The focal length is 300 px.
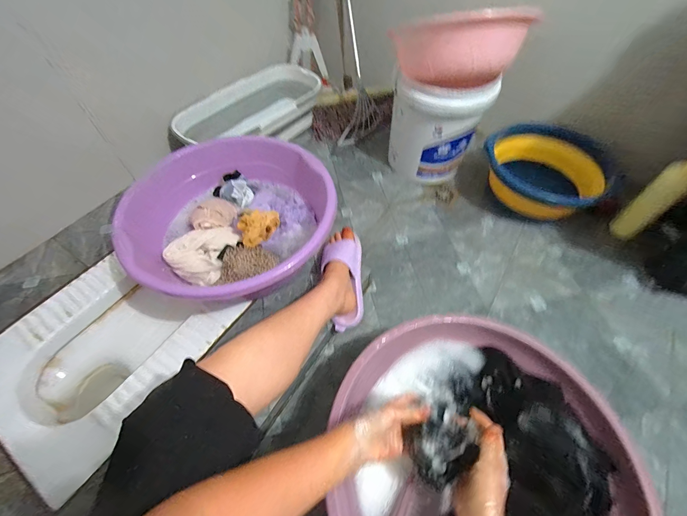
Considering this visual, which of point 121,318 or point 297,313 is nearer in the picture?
point 297,313

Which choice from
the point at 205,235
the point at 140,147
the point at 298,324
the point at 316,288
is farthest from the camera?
the point at 140,147

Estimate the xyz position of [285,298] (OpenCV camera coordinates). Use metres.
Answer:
(-0.144, 0.101, 0.739)

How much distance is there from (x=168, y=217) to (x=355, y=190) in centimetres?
57.8

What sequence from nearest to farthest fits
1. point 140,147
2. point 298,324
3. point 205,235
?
point 298,324, point 205,235, point 140,147

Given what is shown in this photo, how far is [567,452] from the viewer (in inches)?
16.28

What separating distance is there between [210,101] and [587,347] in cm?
132.8

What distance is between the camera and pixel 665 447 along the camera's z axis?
0.622 m

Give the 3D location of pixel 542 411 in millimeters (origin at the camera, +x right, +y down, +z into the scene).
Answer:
(298, 229, 450)

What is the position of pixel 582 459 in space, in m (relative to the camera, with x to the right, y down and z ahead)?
(0.325, 0.273, 0.409)

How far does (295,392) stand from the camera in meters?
0.677

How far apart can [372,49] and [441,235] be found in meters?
0.730

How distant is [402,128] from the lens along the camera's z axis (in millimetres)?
948

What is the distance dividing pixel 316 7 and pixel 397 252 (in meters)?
1.028

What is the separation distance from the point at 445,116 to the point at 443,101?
0.128 feet

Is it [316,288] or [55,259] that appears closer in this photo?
[316,288]

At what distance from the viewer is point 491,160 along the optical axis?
0.968 m

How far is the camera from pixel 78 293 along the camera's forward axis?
797 millimetres

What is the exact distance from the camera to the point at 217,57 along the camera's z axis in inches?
46.23

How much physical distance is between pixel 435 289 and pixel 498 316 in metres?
0.169

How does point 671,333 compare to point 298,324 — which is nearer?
point 298,324

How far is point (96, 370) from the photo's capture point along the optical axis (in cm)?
78.3

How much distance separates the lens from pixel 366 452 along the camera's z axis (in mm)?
418
